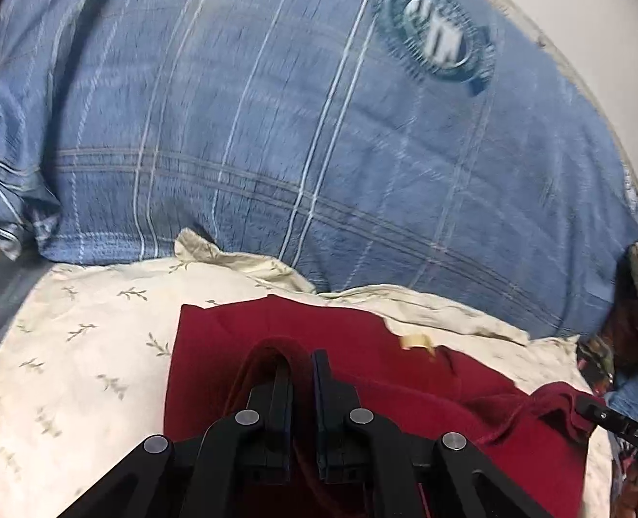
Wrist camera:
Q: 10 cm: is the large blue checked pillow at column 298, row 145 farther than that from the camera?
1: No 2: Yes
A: 2
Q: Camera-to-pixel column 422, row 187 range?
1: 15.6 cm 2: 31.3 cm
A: 2
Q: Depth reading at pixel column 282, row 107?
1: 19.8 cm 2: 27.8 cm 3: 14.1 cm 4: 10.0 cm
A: 2
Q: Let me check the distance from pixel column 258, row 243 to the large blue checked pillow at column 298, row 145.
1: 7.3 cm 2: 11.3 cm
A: 2
